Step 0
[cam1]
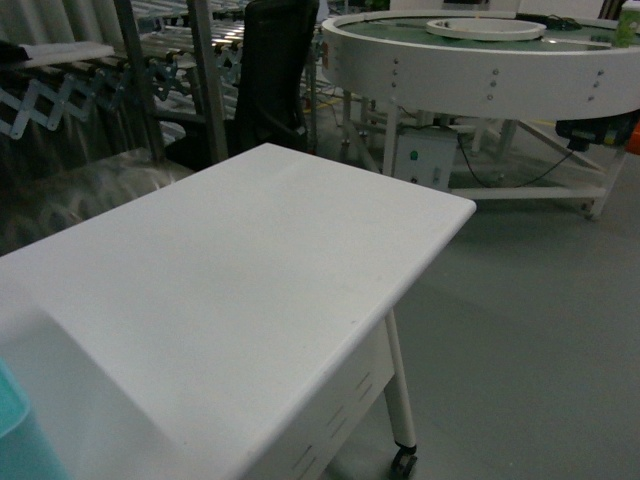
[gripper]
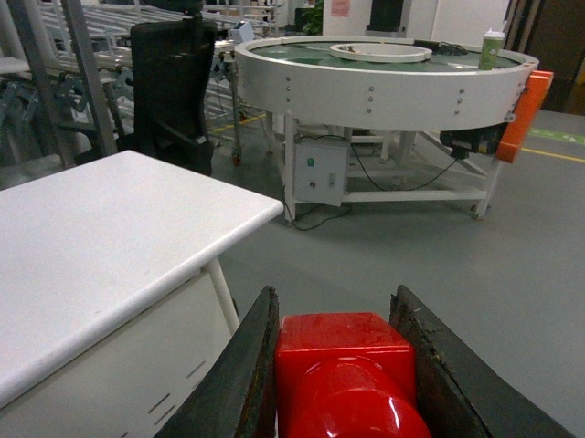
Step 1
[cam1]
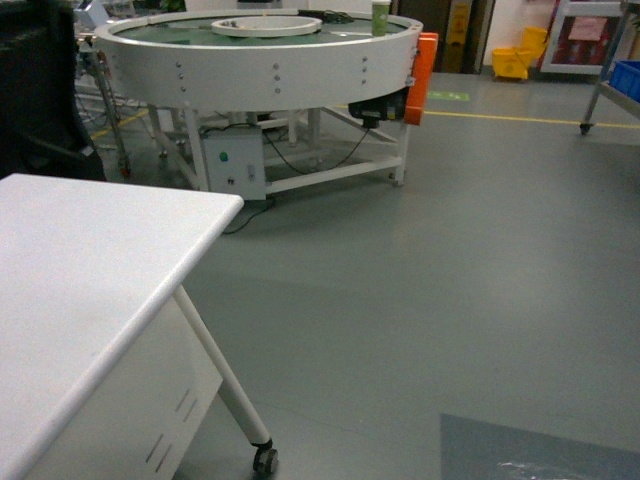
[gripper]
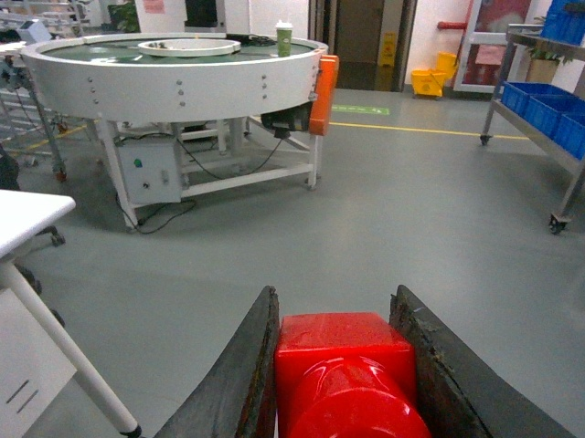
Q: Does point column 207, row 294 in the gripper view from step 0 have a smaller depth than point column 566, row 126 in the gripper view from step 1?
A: yes
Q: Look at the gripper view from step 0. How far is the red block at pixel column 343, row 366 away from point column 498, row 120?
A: 78.0 in
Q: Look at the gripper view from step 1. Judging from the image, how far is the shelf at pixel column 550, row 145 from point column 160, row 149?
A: 85.5 in
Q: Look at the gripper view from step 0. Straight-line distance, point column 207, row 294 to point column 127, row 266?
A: 10.2 in
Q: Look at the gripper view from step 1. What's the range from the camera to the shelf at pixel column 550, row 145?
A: 84.0 in
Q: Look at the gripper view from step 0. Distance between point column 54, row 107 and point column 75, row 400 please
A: 49.1 in
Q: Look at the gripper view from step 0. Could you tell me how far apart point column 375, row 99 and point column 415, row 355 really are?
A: 62.7 in
